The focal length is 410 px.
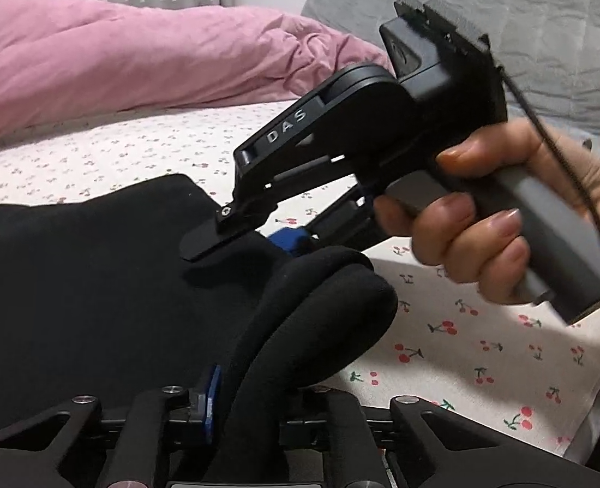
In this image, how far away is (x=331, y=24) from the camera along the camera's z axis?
1.619 metres

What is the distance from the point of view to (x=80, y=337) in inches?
6.52

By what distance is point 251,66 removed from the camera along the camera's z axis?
2.663ft

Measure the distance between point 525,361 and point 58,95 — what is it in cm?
68.1

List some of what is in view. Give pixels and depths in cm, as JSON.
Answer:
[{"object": "cherry-print bed sheet", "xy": [492, 350], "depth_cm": 20.2}, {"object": "pink duvet", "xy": [57, 76], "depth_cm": 52.2}, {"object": "grey quilt", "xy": [547, 17], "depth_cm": 91.2}]

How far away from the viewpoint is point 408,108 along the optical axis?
16.1 cm

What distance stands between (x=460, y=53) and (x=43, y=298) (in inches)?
9.21

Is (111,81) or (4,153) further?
(111,81)

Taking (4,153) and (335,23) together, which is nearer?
(4,153)

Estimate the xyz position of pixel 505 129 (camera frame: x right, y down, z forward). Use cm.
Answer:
(9.2, -5.1, 15.9)

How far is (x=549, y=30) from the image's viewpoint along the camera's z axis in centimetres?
92.0

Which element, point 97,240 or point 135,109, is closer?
point 97,240

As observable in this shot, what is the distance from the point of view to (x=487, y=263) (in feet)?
0.520

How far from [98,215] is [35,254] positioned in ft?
0.169

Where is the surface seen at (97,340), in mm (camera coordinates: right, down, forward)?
(-93, 44, 167)

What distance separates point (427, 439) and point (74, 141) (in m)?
0.598

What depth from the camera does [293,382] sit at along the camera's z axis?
9.8cm

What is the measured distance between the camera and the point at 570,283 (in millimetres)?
136
